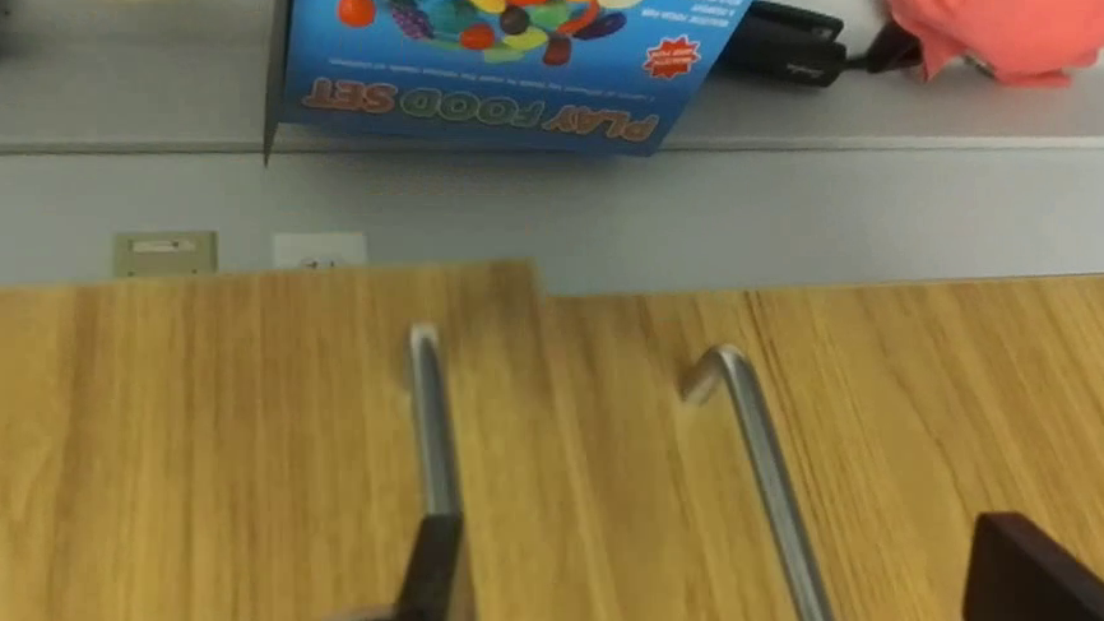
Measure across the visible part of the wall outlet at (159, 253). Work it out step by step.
True size ≈ 6.9 cm
Opposite edges: (114, 256), (216, 251)
Apparent size = √((216 - 114)² + (256 - 251)²) = 102 px
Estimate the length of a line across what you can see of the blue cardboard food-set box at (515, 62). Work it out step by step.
True size ≈ 28.3 cm
Opposite edges: (272, 62), (711, 62)
Apparent size = 711 - 272 = 439 px
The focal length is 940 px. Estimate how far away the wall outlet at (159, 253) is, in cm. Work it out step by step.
Depth = focal length × true size / apparent size = 940 × 6.9 / 102 = 63.6 cm
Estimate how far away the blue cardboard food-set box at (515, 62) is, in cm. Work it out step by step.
Depth = focal length × true size / apparent size = 940 × 28.3 / 439 = 60.6 cm
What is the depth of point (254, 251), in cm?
67.9
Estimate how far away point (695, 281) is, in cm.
74.2
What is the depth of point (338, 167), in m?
0.72
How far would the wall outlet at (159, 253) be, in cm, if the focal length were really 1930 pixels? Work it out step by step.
Depth = focal length × true size / apparent size = 1930 × 6.9 / 102 = 130.6 cm
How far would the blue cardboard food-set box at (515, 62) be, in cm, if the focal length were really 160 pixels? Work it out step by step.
Depth = focal length × true size / apparent size = 160 × 28.3 / 439 = 10.3 cm
